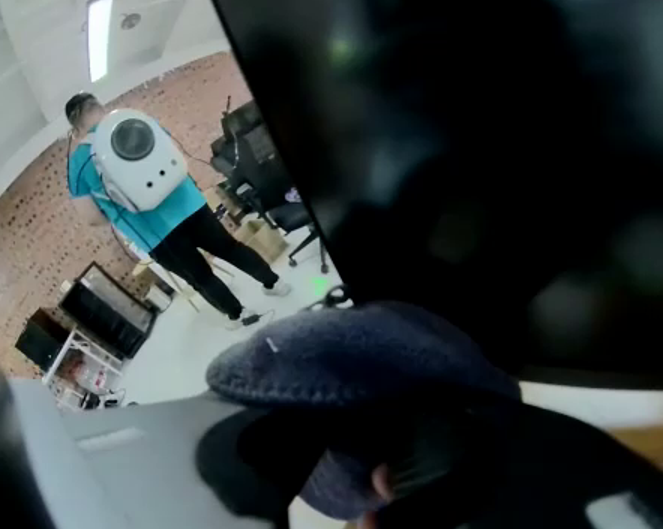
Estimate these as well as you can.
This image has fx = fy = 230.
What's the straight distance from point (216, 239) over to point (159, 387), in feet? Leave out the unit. 4.9
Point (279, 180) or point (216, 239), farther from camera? point (279, 180)
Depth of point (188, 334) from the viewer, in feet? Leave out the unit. 6.3
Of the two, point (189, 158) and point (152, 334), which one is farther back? point (189, 158)
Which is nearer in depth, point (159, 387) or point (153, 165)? point (153, 165)
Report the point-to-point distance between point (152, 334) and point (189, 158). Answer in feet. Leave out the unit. 7.8
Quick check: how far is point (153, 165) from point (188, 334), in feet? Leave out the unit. 5.6
